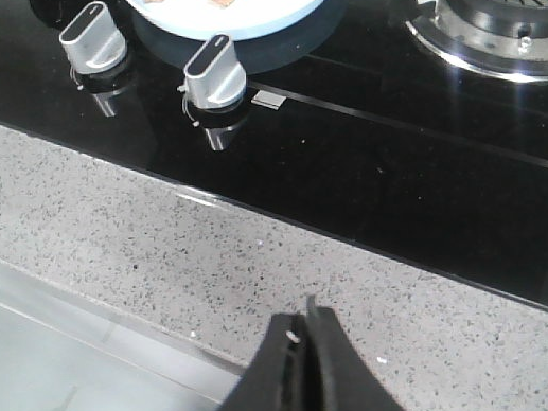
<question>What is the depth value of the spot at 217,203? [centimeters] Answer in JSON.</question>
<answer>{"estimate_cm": 32.5}</answer>
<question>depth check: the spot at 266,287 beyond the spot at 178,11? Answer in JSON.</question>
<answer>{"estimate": false}</answer>
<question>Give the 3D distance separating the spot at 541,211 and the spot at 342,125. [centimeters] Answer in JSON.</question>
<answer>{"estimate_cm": 13.0}</answer>
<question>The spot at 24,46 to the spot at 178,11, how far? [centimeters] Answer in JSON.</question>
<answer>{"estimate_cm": 11.9}</answer>
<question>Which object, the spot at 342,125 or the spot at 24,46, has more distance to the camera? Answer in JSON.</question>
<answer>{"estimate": "spot at 24,46"}</answer>
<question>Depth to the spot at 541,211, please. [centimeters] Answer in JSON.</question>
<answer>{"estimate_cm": 29.6}</answer>
